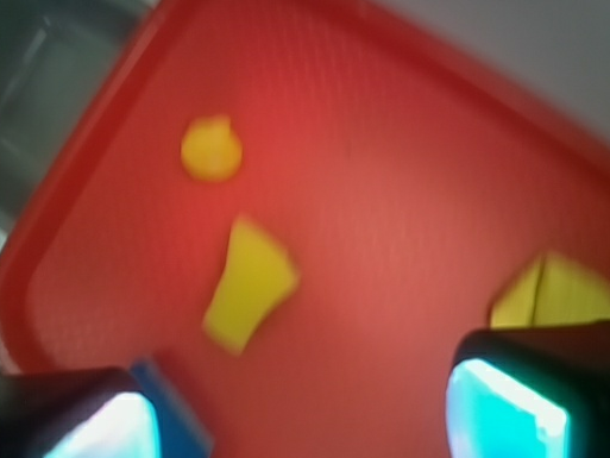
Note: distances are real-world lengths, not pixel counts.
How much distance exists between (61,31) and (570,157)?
362 mm

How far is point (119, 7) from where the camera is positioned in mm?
263

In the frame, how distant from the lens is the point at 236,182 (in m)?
0.24

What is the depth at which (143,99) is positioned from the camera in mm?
248

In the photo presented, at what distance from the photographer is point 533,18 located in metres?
0.23

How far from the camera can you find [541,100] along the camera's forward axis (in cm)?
22.8

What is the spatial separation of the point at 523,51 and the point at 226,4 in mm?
189

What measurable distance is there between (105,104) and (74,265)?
10.3 centimetres

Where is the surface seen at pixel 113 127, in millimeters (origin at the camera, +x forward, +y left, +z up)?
(246, 122, 64)

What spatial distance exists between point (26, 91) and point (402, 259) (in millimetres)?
297

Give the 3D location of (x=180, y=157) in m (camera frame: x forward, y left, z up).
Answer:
(0.243, 0.078, 0.044)

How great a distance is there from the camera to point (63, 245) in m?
0.24

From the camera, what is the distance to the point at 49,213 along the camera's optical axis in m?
0.24

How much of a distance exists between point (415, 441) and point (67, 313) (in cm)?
22.8

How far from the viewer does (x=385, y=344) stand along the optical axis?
0.23 m

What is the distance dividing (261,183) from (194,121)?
0.06 meters

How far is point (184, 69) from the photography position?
24.8 centimetres

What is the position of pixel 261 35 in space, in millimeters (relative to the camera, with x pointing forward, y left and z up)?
(246, 28, 123)
